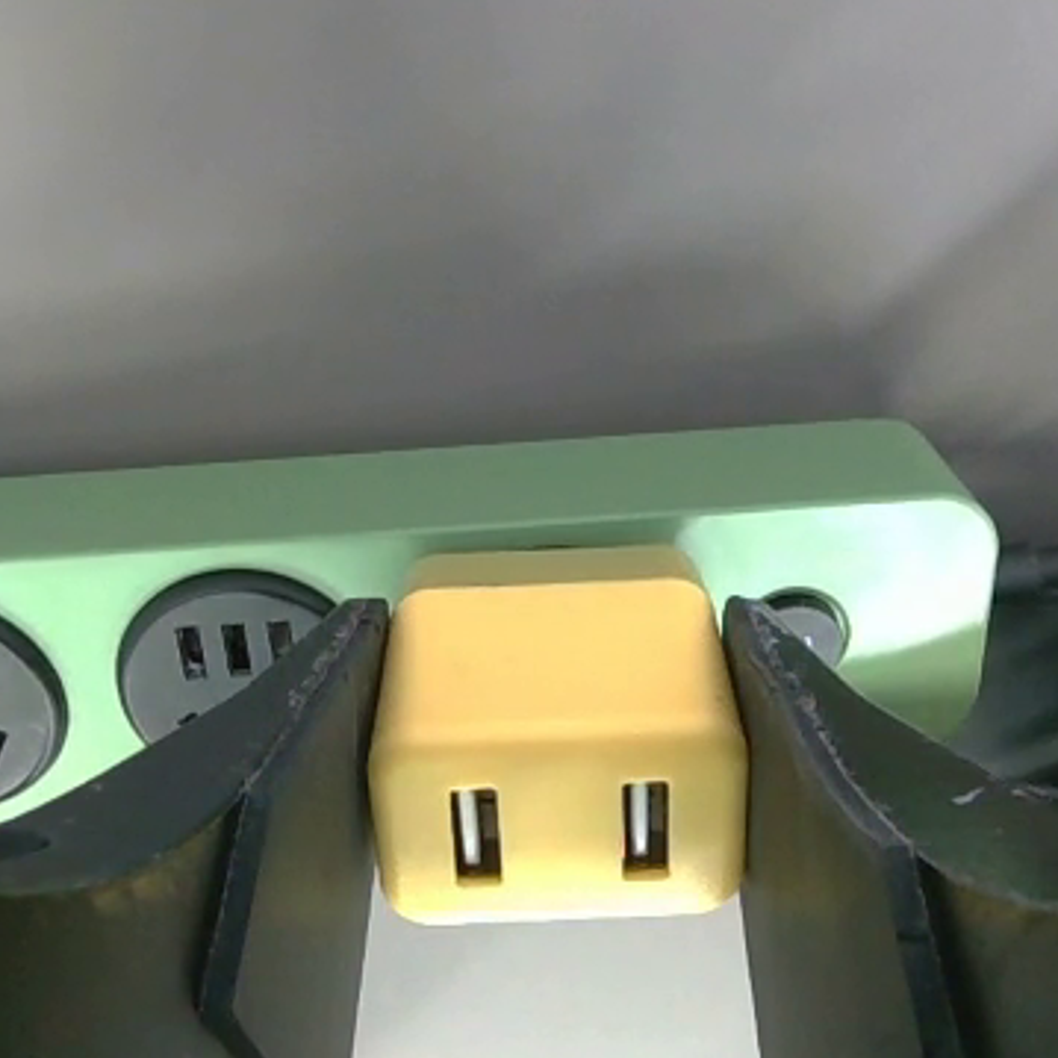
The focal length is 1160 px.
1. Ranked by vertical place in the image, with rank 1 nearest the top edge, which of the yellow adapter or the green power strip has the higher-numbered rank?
the yellow adapter
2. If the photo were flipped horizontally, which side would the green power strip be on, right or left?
left
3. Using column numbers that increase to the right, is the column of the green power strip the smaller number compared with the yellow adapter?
no
